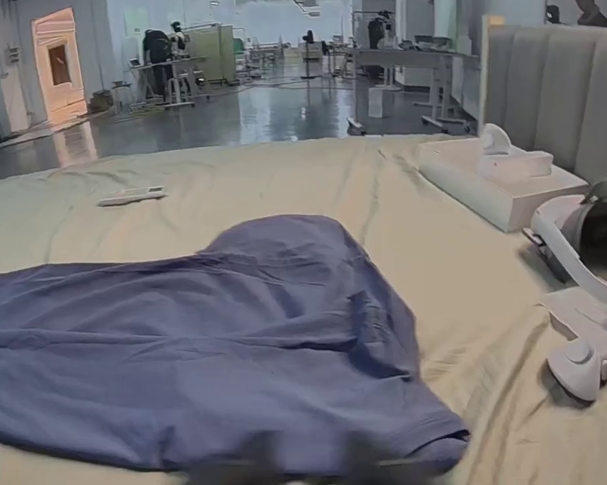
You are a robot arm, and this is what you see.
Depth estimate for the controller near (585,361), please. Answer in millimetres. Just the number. 273
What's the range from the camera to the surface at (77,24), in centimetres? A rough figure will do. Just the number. 565
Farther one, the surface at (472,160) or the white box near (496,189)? surface at (472,160)
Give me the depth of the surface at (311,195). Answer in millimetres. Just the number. 701
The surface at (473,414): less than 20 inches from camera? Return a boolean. true
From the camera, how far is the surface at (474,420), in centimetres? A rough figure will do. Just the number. 27
